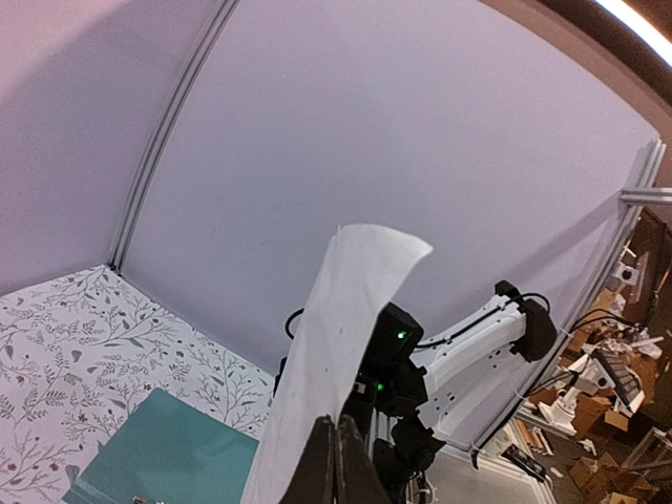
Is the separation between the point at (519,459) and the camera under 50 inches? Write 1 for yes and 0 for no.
1
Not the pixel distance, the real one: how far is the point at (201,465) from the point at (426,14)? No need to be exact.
36 inches
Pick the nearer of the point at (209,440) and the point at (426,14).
the point at (209,440)
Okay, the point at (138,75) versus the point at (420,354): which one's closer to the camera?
the point at (420,354)
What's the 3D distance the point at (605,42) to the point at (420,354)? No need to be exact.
76 inches
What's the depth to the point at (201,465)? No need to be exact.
17 inches
